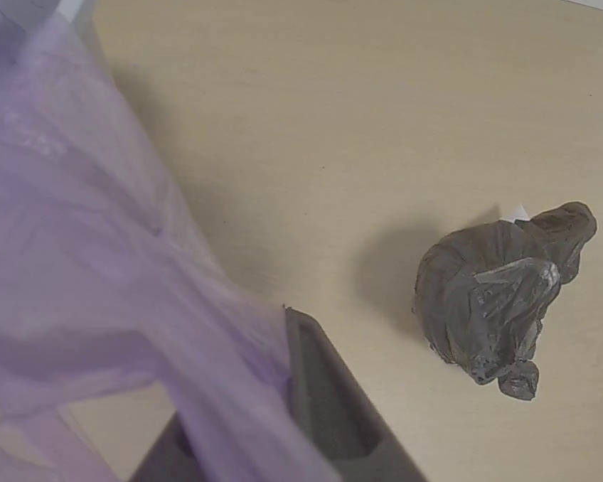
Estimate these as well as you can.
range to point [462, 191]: 343 millimetres
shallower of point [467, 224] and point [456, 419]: point [456, 419]
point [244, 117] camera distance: 360 millimetres
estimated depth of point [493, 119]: 374 millimetres
